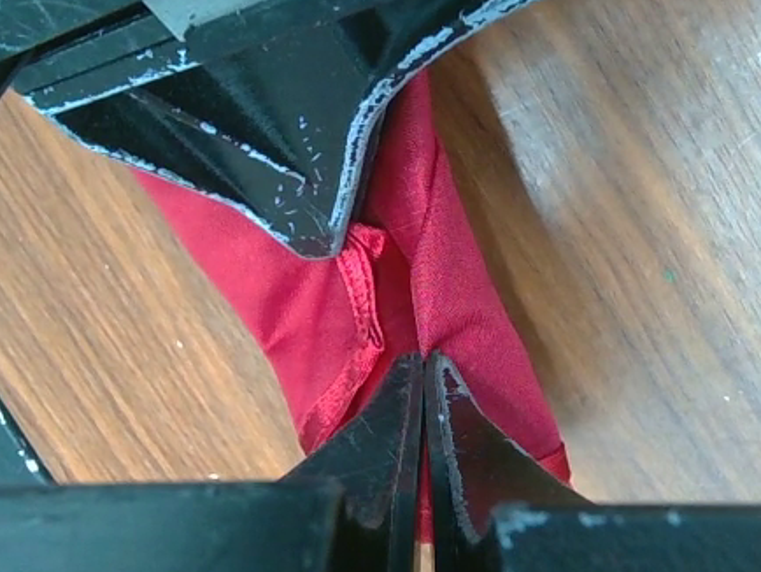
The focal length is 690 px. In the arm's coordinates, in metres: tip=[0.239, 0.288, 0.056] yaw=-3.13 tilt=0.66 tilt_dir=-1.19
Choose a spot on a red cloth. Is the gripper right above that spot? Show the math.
Red cloth: pixel (337, 362)
Spot straight below the gripper: (471, 308)
Error right in the image ~ -0.034 m
Error up in the image ~ -0.014 m
Image right, in the arm's axes = (cos(yaw), sin(yaw)) = (cos(-3.13), sin(-3.13)) = (-1.000, -0.012)
Image up, in the arm's axes = (-sin(yaw), cos(yaw)) = (0.012, -1.000)
Move = error right * image right + error up * image up = -0.034 * (-1.000, -0.012) + (-0.014) * (0.012, -1.000) = (0.034, 0.014) m
New position = tip + move = (0.239, 0.288) + (0.034, 0.014) = (0.273, 0.302) m
Distance to move = sqrt(0.034**2 + 0.014**2) = 0.037 m
Lined up (within 0.02 m)? 0.037 >= 0.02, so no
